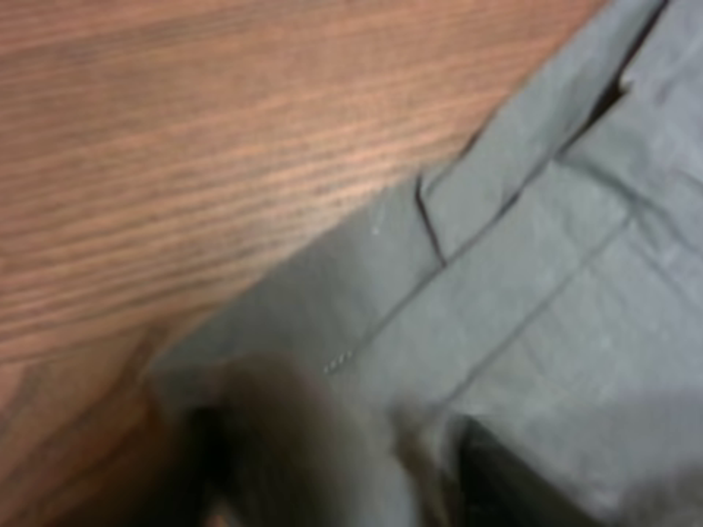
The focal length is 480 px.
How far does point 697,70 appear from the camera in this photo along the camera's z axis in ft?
0.532

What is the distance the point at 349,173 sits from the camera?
0.143 metres

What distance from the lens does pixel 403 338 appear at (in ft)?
0.428

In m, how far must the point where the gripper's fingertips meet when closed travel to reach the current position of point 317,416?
0.030

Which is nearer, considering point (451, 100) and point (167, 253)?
point (167, 253)

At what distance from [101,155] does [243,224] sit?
1.78 inches

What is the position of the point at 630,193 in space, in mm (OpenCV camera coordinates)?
(86, -22, 149)

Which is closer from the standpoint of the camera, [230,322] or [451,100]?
[230,322]

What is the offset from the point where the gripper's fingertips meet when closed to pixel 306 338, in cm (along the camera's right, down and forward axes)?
(-0.8, -1.4, 3.2)

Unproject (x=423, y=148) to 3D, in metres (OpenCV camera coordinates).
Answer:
(0.022, -0.035, 0.148)

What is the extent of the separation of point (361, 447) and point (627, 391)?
0.079 m

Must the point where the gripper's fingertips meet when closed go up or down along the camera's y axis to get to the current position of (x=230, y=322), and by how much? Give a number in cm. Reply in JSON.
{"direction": "up", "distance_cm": 1.8}

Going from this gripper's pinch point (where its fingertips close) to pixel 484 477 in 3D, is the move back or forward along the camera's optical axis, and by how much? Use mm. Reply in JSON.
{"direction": "back", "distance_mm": 24}

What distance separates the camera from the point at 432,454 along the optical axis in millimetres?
125

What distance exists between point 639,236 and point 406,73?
0.088m

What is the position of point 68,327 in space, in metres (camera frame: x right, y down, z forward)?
(-0.075, 0.017, 0.124)

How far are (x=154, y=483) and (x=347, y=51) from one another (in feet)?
0.437

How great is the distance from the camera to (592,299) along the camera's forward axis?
141 mm

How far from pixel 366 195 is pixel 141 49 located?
8.1 cm

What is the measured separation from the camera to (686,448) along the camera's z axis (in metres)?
0.137

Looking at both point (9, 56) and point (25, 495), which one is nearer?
point (25, 495)

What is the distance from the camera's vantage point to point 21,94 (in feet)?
0.439

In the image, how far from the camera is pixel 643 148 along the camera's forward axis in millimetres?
152

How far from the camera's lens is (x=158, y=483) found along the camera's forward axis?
0.062 m
